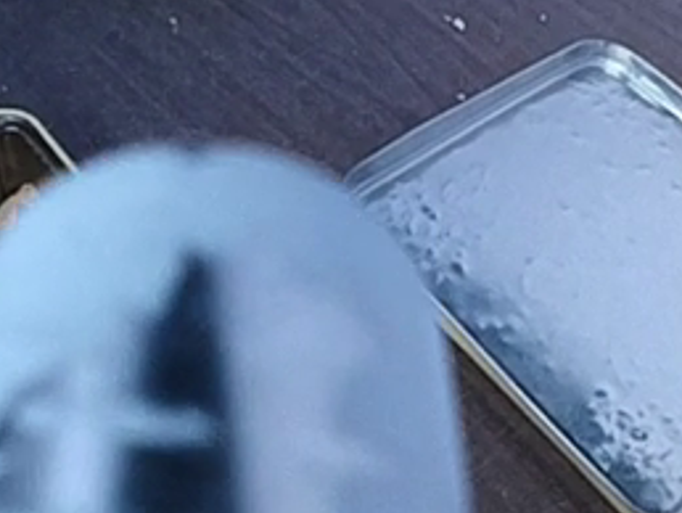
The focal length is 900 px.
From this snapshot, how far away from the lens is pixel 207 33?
1.378 feet

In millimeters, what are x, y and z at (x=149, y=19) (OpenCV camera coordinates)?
(-92, -117, 424)

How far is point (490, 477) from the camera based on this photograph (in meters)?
0.294

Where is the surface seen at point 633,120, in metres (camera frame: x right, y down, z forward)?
(0.138, -0.063, 0.404)

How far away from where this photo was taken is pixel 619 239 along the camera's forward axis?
359 millimetres

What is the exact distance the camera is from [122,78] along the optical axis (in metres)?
0.397

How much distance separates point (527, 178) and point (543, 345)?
0.081m

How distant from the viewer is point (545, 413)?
305 millimetres

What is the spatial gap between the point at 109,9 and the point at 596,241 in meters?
0.258

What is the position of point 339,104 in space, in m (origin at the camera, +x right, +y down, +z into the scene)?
(0.000, -0.067, 0.397)

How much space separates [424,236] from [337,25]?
0.450ft

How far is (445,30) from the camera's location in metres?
0.438

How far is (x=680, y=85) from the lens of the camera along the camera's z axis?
1.412 feet

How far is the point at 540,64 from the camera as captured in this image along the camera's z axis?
0.410m

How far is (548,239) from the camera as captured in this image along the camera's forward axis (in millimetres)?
356
